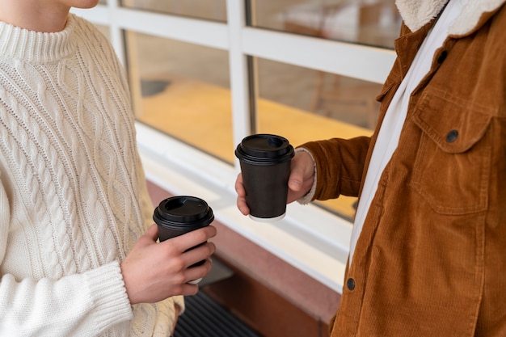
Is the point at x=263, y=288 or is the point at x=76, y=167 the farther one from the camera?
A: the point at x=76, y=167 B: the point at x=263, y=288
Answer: B
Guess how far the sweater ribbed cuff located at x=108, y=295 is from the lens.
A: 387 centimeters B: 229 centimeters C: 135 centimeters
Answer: C
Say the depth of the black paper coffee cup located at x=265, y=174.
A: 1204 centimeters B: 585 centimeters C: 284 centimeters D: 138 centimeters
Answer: D
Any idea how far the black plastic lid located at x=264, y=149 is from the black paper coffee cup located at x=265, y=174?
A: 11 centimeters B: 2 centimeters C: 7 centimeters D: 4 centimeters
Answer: D
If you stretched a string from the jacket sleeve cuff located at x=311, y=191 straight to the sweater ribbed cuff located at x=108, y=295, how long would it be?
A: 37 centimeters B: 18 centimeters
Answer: A
